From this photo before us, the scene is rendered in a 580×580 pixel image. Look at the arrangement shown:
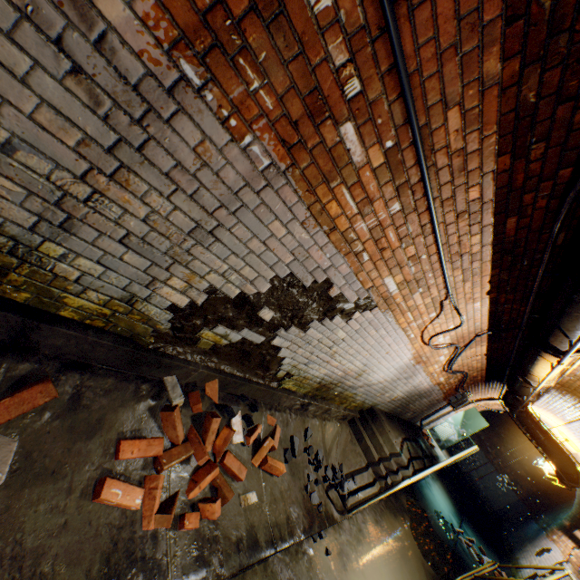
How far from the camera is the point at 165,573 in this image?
1912 millimetres

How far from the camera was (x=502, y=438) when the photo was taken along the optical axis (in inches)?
637

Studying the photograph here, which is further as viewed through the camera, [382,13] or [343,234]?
[343,234]

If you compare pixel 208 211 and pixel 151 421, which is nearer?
pixel 208 211

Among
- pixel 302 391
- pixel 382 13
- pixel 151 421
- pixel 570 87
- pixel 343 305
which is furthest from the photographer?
pixel 302 391

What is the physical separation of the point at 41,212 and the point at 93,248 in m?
0.27

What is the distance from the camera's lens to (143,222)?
5.09ft

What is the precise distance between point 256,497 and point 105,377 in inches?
78.5

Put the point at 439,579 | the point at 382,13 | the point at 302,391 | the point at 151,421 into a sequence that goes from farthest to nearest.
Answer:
the point at 439,579, the point at 302,391, the point at 151,421, the point at 382,13

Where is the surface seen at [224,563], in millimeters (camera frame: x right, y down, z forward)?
(-519, 2159, 2291)

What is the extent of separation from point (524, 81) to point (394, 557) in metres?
6.70

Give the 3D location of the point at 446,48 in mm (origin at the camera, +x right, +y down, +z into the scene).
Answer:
(742, -1147, 1377)

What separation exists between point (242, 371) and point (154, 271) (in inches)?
64.6

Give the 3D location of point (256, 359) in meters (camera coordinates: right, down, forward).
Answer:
(-0.35, 0.72, 3.00)

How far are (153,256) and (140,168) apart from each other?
525 mm

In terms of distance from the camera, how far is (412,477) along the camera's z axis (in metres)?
4.21

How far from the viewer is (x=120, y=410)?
2.07 m

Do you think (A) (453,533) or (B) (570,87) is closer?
(B) (570,87)

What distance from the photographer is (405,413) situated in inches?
324

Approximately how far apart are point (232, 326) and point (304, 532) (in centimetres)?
267

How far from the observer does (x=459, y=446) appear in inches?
667

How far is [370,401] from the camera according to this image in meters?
5.89

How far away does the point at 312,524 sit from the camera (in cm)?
349
